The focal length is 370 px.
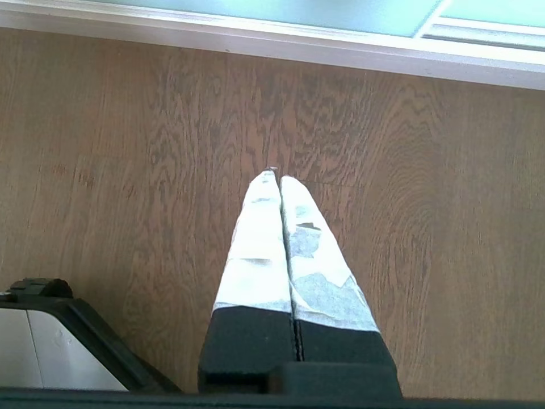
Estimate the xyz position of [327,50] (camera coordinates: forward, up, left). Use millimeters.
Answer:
(666, 277, -98)

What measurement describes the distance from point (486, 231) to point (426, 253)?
118 millimetres

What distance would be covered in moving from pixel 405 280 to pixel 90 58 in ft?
2.363

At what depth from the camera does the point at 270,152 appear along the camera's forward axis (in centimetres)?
67.9

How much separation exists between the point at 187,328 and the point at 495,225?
0.590m

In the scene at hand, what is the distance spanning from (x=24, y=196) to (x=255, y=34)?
51.5cm

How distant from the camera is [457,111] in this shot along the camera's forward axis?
71.0 cm

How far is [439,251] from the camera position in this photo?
2.248 ft

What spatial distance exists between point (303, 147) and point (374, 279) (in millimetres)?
271

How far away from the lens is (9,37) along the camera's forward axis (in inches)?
26.24

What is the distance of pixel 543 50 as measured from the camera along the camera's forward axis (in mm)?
653

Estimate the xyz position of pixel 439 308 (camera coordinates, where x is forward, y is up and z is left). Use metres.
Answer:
(0.676, -0.187, -0.296)

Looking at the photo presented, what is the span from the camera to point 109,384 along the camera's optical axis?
38.6 cm

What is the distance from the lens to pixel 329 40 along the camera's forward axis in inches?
25.22

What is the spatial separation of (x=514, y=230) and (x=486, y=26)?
357mm

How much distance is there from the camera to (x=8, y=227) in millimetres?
633

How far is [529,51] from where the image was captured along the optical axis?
651 millimetres

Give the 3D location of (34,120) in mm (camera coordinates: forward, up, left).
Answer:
(655, 159, 451)
